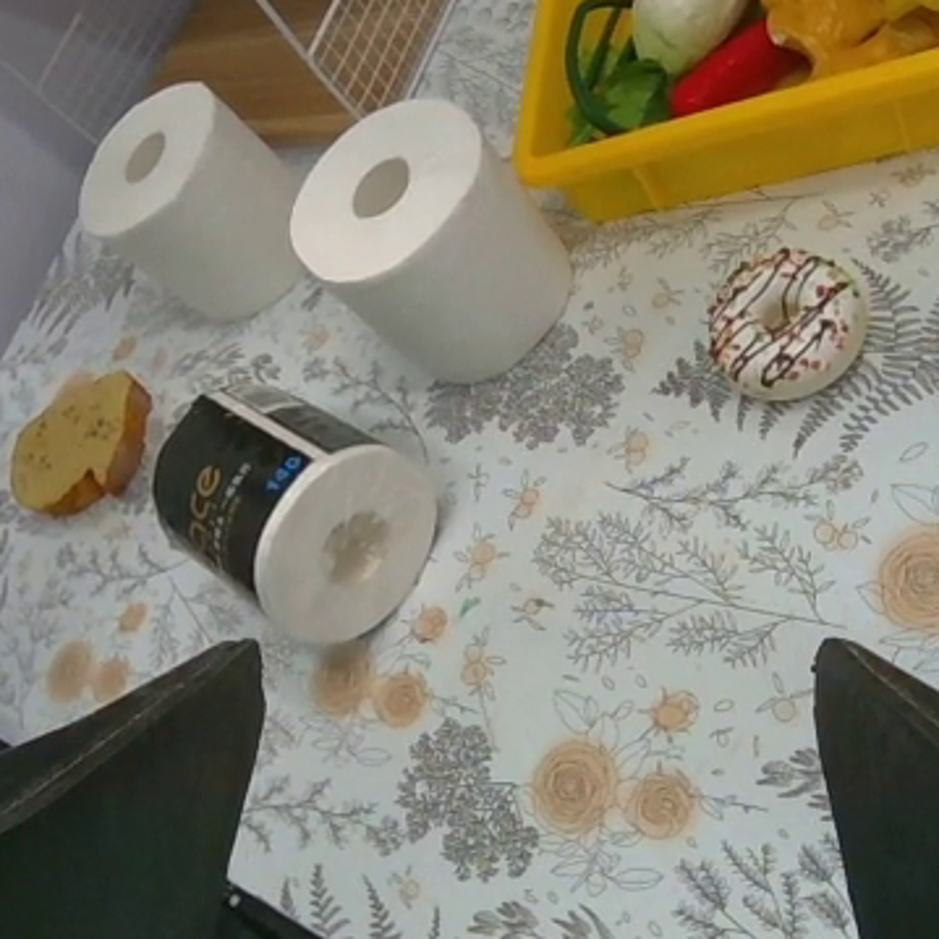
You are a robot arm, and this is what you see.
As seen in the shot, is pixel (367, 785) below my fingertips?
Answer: yes
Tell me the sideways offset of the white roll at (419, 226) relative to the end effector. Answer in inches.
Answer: left 2.3 in
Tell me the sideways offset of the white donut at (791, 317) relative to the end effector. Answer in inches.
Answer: right 4.2 in
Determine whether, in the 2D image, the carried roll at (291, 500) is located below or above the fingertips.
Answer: above
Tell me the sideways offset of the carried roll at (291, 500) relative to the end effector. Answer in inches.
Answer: left 4.4 in
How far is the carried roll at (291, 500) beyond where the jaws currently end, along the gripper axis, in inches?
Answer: 8.6 in
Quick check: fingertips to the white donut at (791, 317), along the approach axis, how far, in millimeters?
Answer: 280 mm
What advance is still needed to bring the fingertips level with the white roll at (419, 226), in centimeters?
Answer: 33.1 cm
